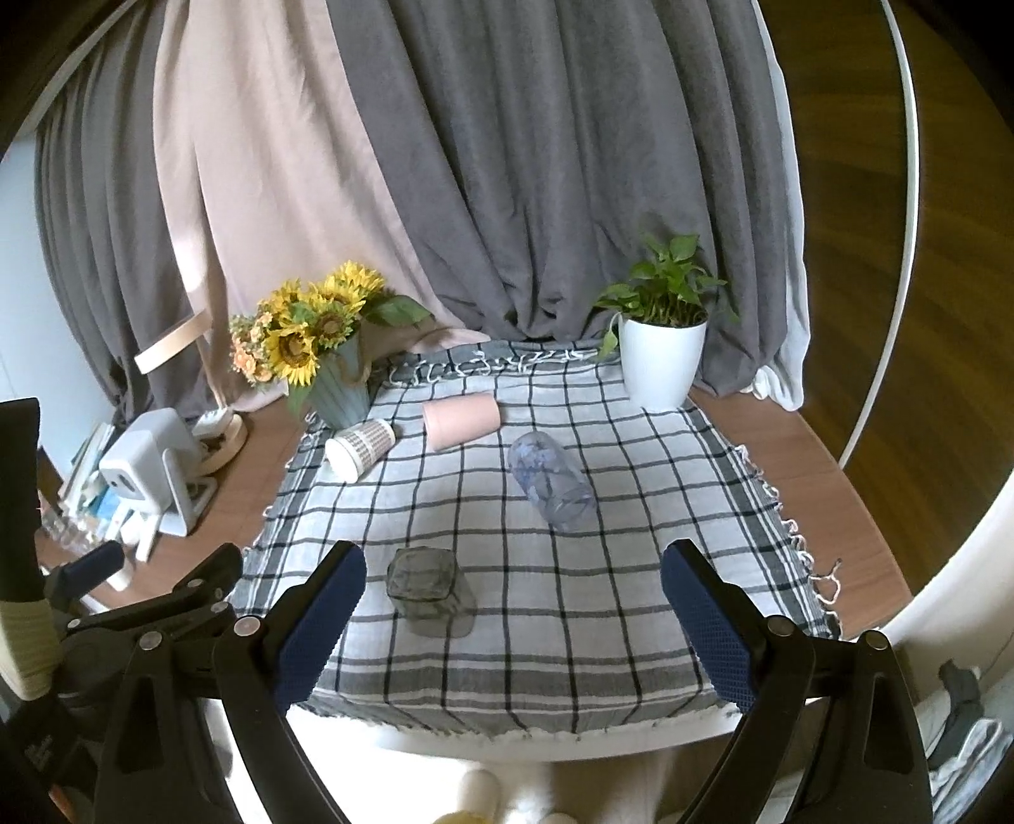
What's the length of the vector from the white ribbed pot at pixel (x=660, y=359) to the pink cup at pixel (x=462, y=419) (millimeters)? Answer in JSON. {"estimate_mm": 300}
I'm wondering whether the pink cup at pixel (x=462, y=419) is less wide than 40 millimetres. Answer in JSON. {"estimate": false}
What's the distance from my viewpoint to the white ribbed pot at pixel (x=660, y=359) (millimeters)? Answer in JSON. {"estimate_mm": 532}
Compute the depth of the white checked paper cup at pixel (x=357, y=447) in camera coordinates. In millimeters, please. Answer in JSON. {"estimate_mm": 528}
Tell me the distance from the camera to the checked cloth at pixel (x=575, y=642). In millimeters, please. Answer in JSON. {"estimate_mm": 336}
